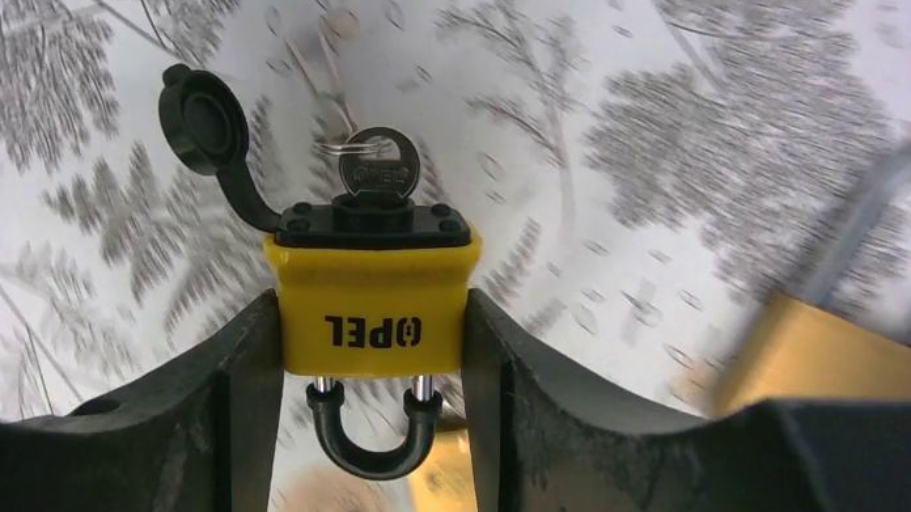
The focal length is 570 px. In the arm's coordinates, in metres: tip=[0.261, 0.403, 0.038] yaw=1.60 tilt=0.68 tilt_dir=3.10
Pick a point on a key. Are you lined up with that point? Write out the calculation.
Key: pixel (376, 177)
Going straight down, the gripper lands at: (372, 302)
Error right in the image ≈ 0.001 m
Error up in the image ≈ 0.034 m
Image right, in the arm's axes = (cos(yaw), sin(yaw)) = (cos(1.60), sin(1.60)) = (-0.029, 1.000)
Image up, in the arm's axes = (-sin(yaw), cos(yaw)) = (-1.000, -0.029)
Move = error right × image right + error up × image up = 0.001 × (-0.029, 1.000) + 0.034 × (-1.000, -0.029) = (-0.034, 0.000) m
Target = tip + move = (0.261, 0.403) + (-0.034, 0.000) = (0.227, 0.403) m
Distance to move = √((-0.034)² + 0.000²) = 0.034 m
Lined up (within 0.02 m)? 0.034 ≥ 0.02, so no
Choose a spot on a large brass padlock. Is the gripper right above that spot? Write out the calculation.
Large brass padlock: pixel (812, 356)
Going straight down, the gripper lands at: (372, 302)
Error right in the image ≈ 0.135 m
Error up in the image ≈ -0.025 m
Image right, in the arm's axes = (cos(yaw), sin(yaw)) = (cos(1.60), sin(1.60)) = (-0.029, 1.000)
Image up, in the arm's axes = (-sin(yaw), cos(yaw)) = (-1.000, -0.029)
Move = error right × image right + error up × image up = 0.135 × (-0.029, 1.000) + (-0.025) × (-1.000, -0.029) = (0.021, 0.136) m
Target = tip + move = (0.261, 0.403) + (0.021, 0.136) = (0.282, 0.539) m
Distance to move = √(0.021² + 0.136²) = 0.138 m
Lined up (within 0.02 m)? 0.138 ≥ 0.02, so no
